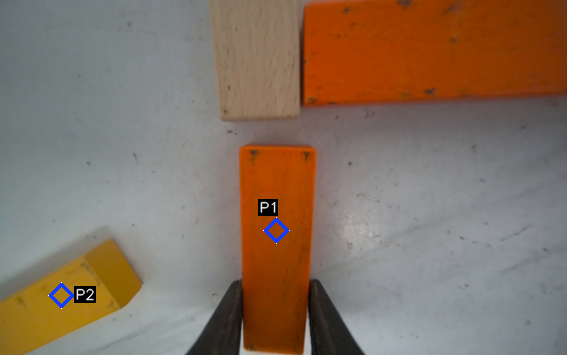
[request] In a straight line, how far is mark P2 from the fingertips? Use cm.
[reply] 9.8
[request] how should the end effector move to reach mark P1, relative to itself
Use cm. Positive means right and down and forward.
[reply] 0.0, -3.6, -0.2
